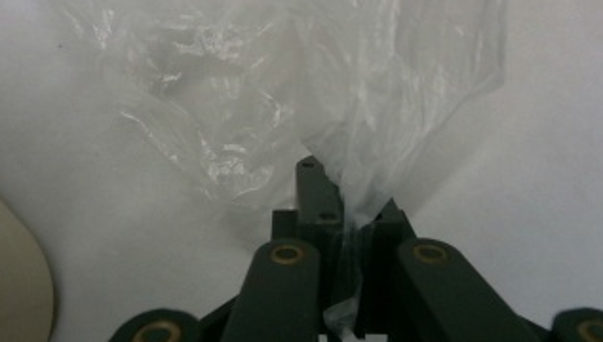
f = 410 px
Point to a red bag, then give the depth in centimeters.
not found
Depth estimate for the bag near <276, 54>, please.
9.5 cm
